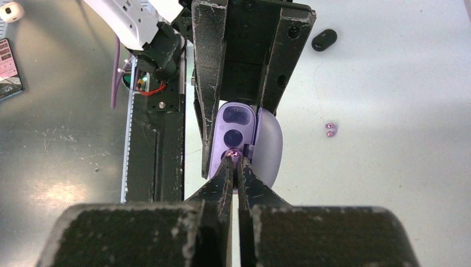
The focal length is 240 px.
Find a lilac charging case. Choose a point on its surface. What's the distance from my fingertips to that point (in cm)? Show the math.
Where the fingertips would meet: pixel (236, 162), depth ≈ 14.9 cm
Lilac charging case: pixel (247, 133), depth ≈ 15.9 cm
Forward = object depth - fingertip depth = 15.9 - 14.9 = 1.0 cm
Right of the fingertips ≈ 0.7 cm
Down from the fingertips ≈ -1.8 cm
Straight-line distance = √(forward² + right² + down²) = √(1.0² + 0.7² + (-1.8)²) = 2.2 cm
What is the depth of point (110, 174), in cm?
51.3
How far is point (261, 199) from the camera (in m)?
0.08
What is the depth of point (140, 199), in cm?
49.3
